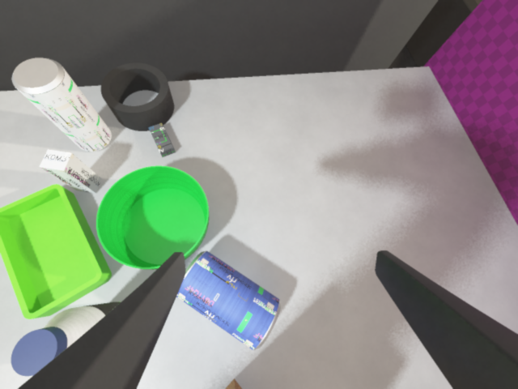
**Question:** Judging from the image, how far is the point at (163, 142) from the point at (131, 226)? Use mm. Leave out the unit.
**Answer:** 141

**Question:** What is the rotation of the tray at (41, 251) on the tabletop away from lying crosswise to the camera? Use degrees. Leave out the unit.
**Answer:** 56

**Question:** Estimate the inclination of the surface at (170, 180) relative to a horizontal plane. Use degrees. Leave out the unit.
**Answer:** 80

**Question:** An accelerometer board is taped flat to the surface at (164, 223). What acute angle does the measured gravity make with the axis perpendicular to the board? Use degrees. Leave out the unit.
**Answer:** 0

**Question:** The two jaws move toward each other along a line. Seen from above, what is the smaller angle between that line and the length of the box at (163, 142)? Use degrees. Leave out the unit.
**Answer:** 62

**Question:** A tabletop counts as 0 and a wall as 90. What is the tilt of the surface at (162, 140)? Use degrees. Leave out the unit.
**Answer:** 0

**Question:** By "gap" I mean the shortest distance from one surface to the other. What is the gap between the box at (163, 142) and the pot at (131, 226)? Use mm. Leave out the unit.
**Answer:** 52

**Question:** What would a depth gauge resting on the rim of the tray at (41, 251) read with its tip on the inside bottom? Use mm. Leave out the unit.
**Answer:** 23

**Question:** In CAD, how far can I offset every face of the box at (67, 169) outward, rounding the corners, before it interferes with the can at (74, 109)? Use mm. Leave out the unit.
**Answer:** 41

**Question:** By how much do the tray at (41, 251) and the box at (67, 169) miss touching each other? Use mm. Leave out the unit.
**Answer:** 6

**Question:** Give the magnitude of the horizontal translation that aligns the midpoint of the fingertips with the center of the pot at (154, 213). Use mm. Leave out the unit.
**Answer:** 143

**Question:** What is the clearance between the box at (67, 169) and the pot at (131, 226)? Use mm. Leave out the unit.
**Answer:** 51

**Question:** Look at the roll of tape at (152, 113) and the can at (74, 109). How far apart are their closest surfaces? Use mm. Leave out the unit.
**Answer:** 20

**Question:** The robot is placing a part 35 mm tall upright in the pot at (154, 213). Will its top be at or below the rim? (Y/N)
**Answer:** Y

